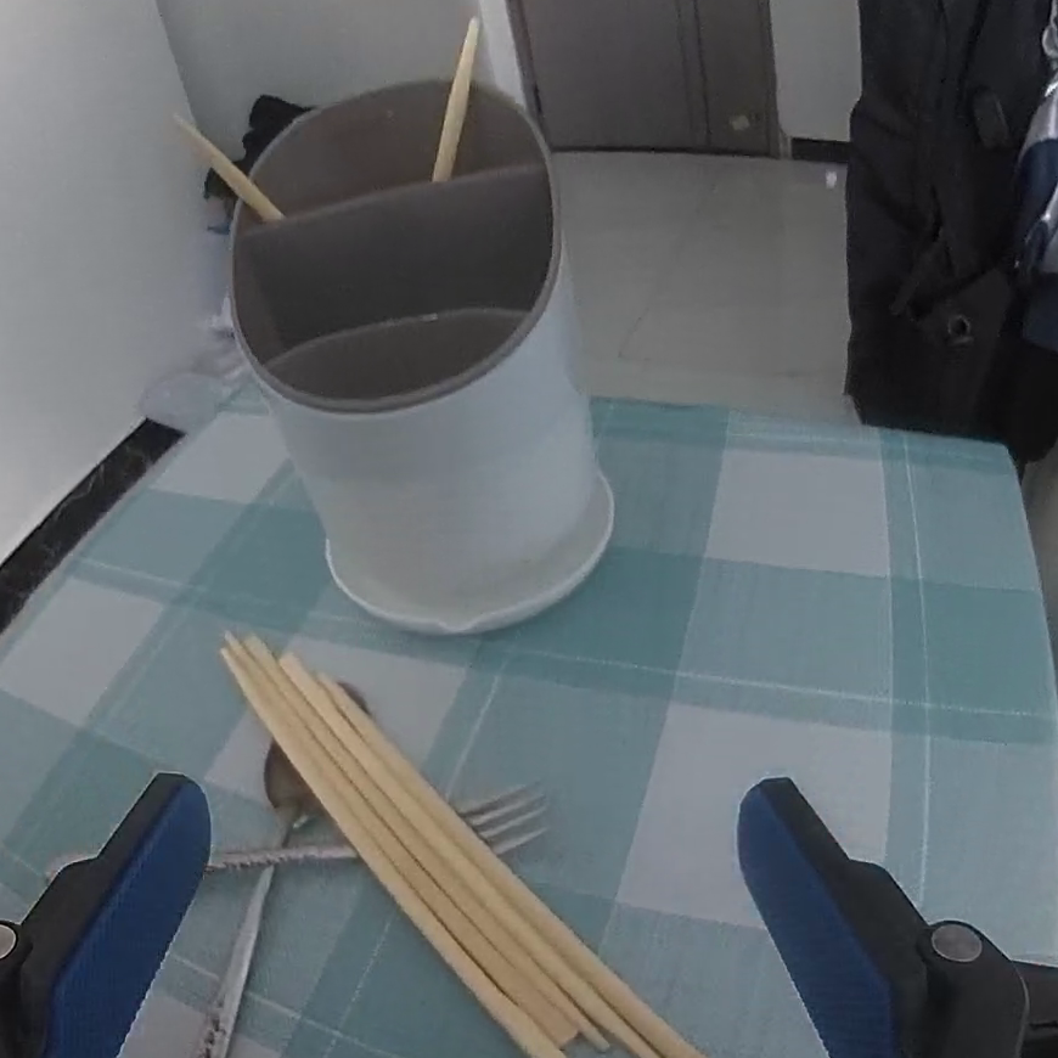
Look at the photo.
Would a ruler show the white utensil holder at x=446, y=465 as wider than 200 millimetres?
No.
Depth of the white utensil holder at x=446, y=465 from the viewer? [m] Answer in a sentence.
The camera sees the white utensil holder at x=446, y=465 at a depth of 0.219 metres.
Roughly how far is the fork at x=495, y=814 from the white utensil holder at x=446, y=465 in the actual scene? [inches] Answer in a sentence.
The white utensil holder at x=446, y=465 lies at a distance from the fork at x=495, y=814 of about 4.1 inches.
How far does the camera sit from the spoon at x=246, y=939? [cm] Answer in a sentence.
Seen from the camera, the spoon at x=246, y=939 lies at a depth of 19.8 centimetres.
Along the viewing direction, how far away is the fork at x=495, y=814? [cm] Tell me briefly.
The fork at x=495, y=814 is at a depth of 21.9 centimetres.
